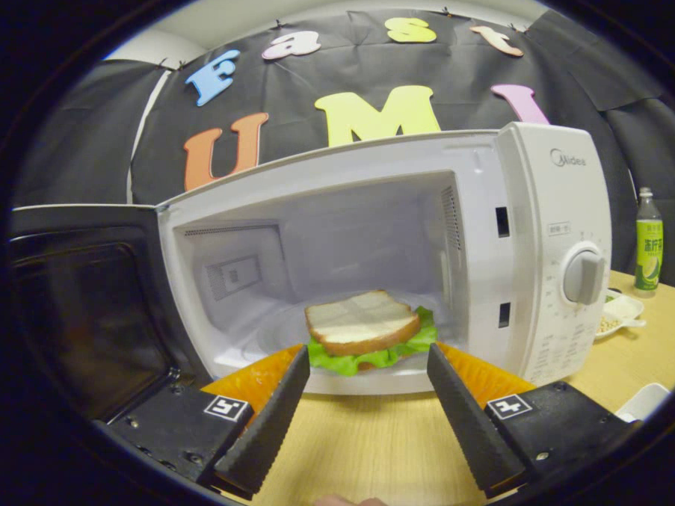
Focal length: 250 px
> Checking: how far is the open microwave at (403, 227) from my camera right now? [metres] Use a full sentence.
From the lens, the open microwave at (403, 227) is about 0.527 m away.
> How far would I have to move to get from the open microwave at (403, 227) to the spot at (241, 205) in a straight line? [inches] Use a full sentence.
Taking depth into account, the open microwave at (403, 227) and the spot at (241, 205) are 16.1 in apart.
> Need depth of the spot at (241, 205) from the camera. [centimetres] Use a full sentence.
The spot at (241, 205) appears at a camera distance of 18.9 cm.
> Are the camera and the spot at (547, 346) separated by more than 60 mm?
Yep
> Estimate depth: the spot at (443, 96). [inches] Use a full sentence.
In this image, the depth of the spot at (443, 96) is roughly 19.8 in.
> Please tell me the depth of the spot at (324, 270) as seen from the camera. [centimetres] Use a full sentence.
The z-distance from the camera to the spot at (324, 270) is 56.6 cm.
